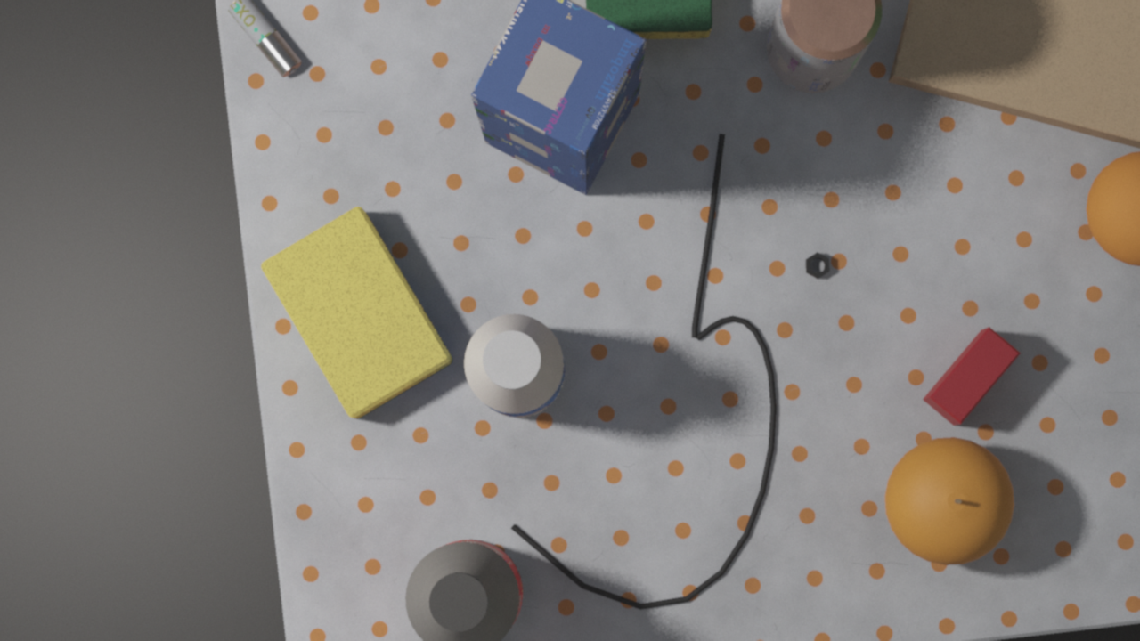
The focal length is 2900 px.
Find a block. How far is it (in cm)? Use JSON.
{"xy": [971, 376], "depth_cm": 160.0}
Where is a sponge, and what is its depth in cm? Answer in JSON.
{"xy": [356, 312], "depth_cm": 160.8}
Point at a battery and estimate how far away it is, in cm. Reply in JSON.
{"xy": [264, 36], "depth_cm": 163.7}
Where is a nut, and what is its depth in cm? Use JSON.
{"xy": [820, 257], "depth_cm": 163.4}
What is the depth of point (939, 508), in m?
1.568
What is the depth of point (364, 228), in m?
1.611
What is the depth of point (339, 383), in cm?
160.6
